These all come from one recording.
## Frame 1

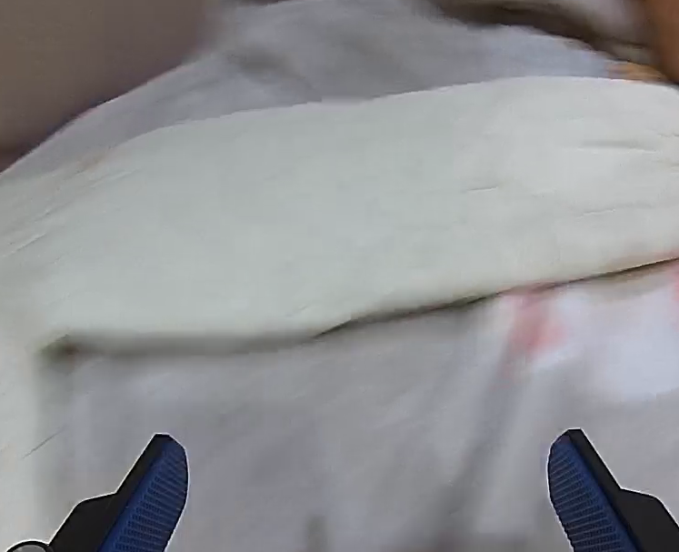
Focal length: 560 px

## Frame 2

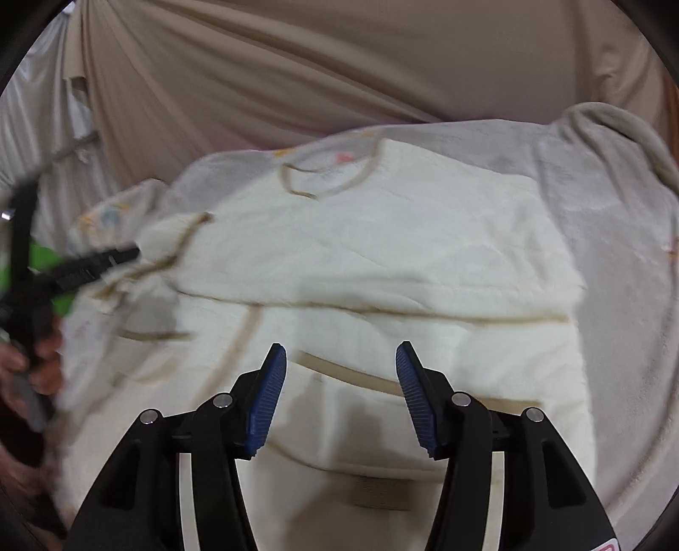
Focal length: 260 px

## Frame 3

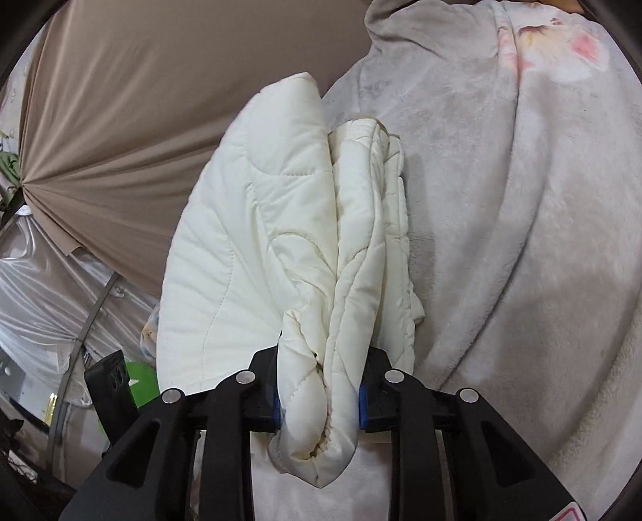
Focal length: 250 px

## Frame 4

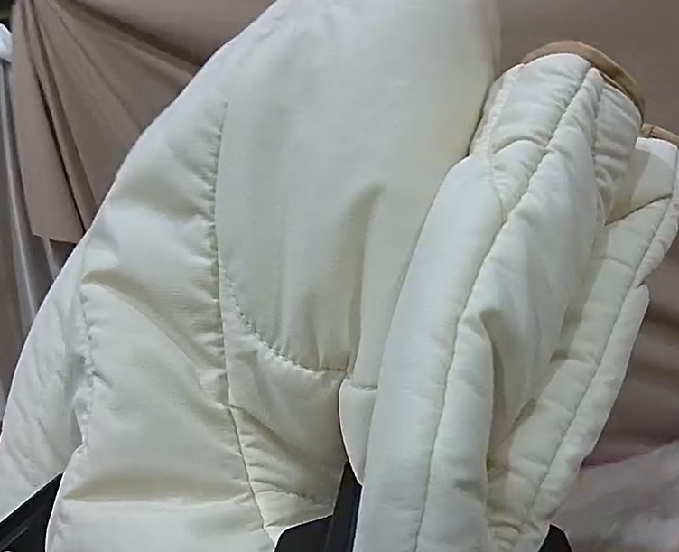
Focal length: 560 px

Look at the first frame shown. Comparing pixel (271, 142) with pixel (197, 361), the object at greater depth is pixel (271, 142).
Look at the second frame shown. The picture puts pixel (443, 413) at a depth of 7.1 centimeters.
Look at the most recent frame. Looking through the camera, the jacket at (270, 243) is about 11.0 centimeters away.
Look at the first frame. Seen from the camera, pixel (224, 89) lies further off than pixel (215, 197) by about 7.1 centimeters.
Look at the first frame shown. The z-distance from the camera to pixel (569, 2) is 40.9 centimeters.
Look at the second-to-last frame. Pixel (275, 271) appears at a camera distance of 10.6 centimeters.
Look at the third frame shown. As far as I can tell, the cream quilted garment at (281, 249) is 10.7 centimeters from the camera.
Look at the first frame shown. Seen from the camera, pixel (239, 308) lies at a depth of 29.7 centimeters.
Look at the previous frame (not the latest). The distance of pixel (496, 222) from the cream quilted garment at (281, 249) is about 11.5 centimeters.
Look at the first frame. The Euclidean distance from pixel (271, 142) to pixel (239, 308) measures 15.3 centimeters.
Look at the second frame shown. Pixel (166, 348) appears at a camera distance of 21.0 centimeters.
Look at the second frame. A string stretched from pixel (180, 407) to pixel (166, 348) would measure 7.8 centimeters.
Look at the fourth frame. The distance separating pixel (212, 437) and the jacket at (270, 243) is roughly 4.1 centimeters.
